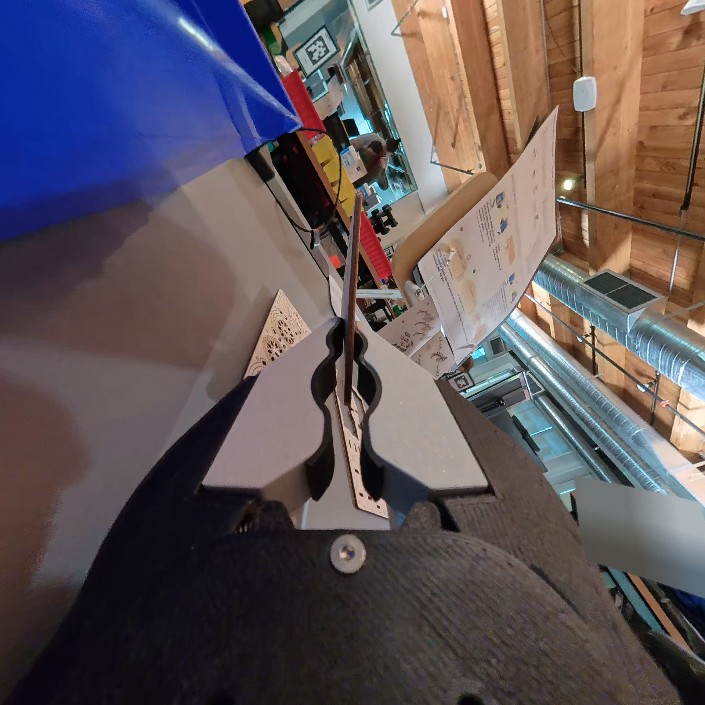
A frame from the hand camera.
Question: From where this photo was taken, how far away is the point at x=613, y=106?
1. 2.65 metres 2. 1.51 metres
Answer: 1. 2.65 metres

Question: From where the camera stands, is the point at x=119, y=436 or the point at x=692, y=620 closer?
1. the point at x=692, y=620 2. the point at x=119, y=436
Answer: 2. the point at x=119, y=436

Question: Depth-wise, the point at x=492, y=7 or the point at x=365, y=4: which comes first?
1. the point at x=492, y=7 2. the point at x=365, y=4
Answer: 1. the point at x=492, y=7

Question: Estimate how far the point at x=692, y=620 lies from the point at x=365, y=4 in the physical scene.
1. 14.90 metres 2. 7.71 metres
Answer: 2. 7.71 metres

